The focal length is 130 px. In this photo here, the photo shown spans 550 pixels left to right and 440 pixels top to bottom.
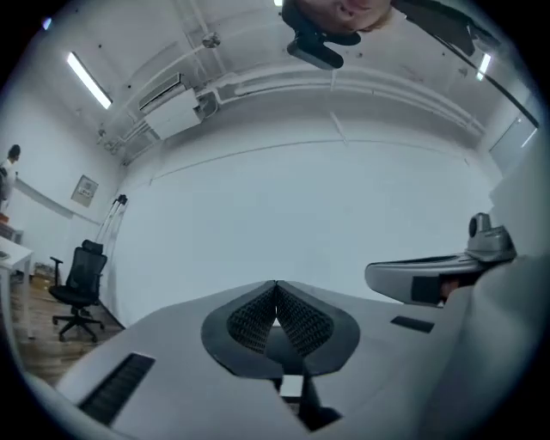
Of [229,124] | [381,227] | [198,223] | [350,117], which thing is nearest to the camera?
[381,227]

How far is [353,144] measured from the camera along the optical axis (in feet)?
3.627

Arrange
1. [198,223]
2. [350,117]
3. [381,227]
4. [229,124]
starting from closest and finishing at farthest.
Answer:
[381,227], [198,223], [350,117], [229,124]

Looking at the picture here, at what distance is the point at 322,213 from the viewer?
92.0 cm

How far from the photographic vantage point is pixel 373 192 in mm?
910

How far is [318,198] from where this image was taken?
0.968 m

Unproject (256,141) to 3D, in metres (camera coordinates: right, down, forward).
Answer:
(-0.206, -0.864, 1.311)

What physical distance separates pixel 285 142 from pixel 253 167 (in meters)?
0.447

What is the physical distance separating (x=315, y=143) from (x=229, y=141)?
1008 mm

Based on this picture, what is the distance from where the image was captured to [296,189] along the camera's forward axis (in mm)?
1024

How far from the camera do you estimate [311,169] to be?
1.071 metres

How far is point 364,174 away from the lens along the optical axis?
980mm

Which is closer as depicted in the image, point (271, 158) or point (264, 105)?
point (271, 158)

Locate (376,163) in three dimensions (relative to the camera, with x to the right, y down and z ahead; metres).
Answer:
(0.970, -0.528, 0.997)

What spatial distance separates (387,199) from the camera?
871 mm

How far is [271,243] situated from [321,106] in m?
1.945

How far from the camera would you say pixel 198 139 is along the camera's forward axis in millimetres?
1577

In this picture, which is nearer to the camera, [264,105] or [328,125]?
[328,125]

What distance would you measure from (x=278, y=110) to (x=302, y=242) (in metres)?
1.792

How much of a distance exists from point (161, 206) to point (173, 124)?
1330 mm

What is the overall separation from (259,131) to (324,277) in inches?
63.66

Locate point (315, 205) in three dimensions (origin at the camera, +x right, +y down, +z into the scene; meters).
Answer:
(0.307, -0.099, 0.948)

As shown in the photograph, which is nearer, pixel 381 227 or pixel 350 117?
pixel 381 227
